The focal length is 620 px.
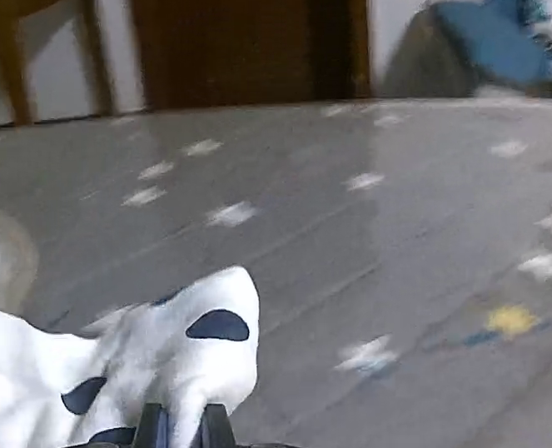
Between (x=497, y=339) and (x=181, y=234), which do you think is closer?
(x=497, y=339)

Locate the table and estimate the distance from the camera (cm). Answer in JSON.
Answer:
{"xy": [473, 277], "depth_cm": 32.5}

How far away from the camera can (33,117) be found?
158.6 centimetres

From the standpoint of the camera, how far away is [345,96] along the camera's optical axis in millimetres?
2453

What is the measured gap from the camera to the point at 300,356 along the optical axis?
0.914 feet

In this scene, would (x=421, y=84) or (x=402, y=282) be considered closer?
(x=402, y=282)

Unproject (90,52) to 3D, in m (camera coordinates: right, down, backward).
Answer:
(-0.704, -0.677, -2.266)

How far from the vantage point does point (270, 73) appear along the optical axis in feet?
8.009

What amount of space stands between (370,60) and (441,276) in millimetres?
1944

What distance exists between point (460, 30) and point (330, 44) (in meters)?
0.972

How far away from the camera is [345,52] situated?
7.766 ft

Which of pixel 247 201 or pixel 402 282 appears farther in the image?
pixel 247 201

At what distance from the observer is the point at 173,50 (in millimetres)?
2405

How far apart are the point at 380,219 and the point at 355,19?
185.3 cm

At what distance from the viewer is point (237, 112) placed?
1.931 feet

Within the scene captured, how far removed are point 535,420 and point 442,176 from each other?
0.768 feet

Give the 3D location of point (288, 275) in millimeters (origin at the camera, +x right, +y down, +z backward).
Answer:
(7, 28, -338)

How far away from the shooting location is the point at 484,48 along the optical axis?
1.306 meters
